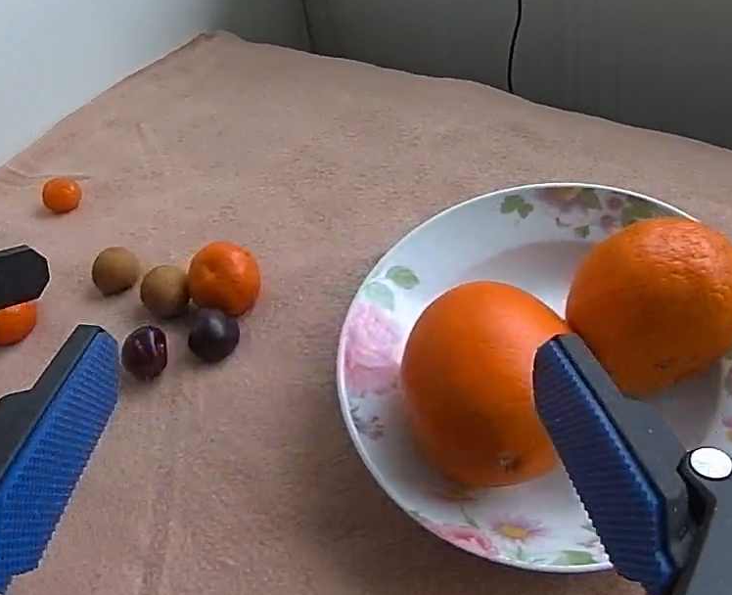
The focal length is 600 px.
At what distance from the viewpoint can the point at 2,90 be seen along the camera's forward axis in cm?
38.4

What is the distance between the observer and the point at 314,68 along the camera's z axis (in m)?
0.45

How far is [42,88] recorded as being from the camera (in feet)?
1.36

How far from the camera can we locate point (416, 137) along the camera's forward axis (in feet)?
1.20

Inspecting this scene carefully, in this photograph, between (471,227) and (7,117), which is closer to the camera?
(471,227)

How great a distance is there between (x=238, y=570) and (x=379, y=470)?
0.225 ft

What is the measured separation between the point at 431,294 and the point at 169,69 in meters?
0.36

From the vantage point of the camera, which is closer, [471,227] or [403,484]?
[403,484]

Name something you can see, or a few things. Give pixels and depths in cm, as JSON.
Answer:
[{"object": "floral plate", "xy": [495, 244], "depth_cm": 27.5}]

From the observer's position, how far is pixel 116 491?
0.23m

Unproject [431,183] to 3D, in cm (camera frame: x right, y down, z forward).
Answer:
(3.7, -6.4, 33.8)

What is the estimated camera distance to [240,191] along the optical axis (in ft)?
1.18

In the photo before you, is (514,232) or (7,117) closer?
(514,232)

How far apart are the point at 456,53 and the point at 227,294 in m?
0.38

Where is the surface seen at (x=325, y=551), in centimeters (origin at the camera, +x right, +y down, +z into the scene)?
(-1.3, 9.6, 21.1)

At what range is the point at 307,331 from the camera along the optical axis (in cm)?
28.6

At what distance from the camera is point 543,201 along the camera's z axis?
27.5 centimetres
